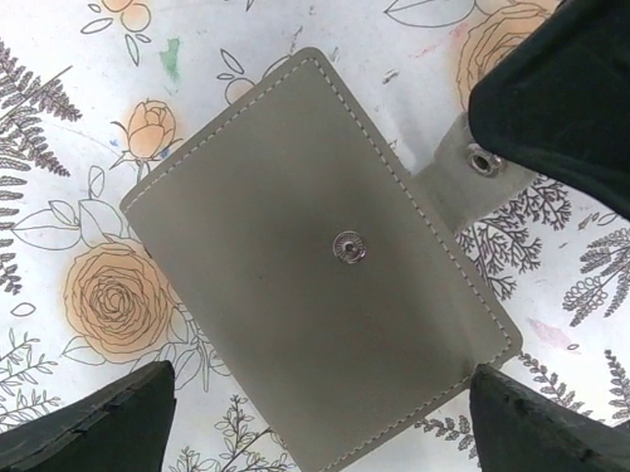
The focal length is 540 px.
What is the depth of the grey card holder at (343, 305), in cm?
15.3
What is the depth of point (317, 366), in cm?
15.6
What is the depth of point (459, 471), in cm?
17.4
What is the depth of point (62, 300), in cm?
18.5
